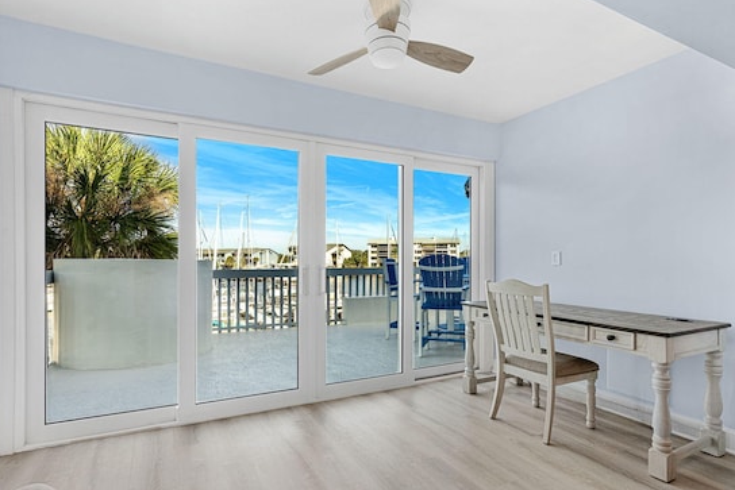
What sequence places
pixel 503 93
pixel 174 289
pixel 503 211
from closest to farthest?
pixel 174 289 < pixel 503 93 < pixel 503 211

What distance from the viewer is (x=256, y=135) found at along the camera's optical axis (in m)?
3.25

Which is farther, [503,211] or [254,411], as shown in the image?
[503,211]

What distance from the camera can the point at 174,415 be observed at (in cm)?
291

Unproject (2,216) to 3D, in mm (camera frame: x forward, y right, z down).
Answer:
(2426, -2088, -160)

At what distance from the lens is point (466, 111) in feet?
13.1

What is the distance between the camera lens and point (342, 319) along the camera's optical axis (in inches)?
143

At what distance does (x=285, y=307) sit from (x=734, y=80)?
3.25 metres

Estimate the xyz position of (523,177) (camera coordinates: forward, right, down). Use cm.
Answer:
(408, 144, -62)

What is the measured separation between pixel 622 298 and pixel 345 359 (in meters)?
2.18

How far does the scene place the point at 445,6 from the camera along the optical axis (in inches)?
92.7

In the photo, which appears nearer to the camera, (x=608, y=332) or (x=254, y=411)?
(x=608, y=332)

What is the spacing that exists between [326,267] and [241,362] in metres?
0.98

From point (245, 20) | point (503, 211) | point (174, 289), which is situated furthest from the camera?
point (503, 211)

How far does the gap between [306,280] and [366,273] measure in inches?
23.2

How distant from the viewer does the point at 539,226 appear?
3.89 m

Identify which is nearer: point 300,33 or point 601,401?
point 300,33

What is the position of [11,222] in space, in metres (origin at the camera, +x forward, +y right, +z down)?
(2.45, -2.05, -0.13)

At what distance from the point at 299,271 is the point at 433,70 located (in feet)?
5.86

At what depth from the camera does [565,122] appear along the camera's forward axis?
369 centimetres

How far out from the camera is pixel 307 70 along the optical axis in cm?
316

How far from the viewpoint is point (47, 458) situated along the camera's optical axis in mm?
2381

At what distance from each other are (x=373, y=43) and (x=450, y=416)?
249 cm
